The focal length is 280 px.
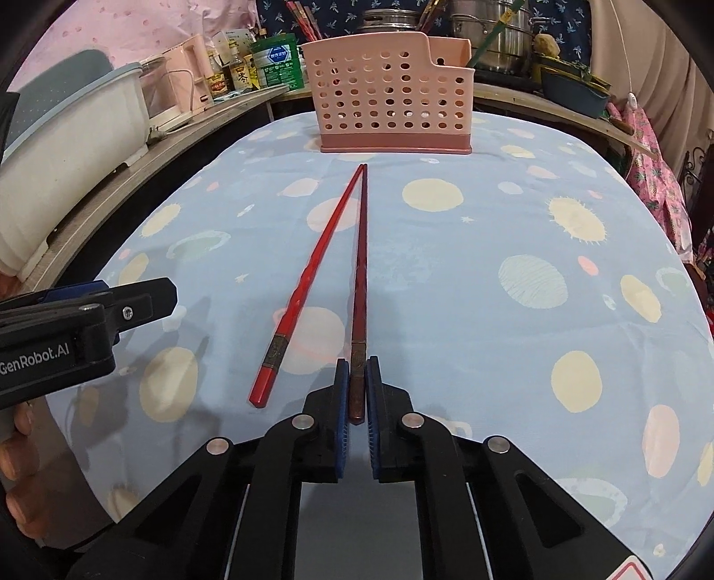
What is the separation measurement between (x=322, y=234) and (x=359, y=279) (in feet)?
0.180

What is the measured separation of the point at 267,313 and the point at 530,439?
15.6 cm

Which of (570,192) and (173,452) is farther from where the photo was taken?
(570,192)

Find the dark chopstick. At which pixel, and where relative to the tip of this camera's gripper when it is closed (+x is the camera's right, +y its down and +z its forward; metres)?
[359, 286], offset (0.000, -0.044, 0.029)

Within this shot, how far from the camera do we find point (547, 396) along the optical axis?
0.343 feet

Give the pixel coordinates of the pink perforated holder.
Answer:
(393, 103)

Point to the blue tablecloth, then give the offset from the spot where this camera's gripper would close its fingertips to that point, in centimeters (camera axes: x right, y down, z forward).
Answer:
(491,312), offset (7.1, -2.9, 1.0)

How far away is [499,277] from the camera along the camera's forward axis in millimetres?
154

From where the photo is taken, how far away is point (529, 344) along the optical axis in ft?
0.406

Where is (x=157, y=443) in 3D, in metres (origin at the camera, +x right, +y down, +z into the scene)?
(-0.114, 0.081, 0.109)

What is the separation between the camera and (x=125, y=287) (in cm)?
8.6

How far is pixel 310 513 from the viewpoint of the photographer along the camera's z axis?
0.089 metres

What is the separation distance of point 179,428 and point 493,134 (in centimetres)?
46.8

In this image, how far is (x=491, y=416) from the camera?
0.346 ft

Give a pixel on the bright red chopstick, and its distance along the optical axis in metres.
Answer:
(303, 287), 0.163 metres

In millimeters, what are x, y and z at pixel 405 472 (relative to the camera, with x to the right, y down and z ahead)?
(13, 47, 65)

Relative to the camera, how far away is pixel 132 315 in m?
0.084

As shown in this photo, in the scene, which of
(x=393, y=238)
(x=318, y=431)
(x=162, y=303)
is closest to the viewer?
(x=318, y=431)

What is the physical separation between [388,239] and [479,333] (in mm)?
89

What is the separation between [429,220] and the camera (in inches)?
7.61

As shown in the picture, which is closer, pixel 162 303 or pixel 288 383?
pixel 162 303
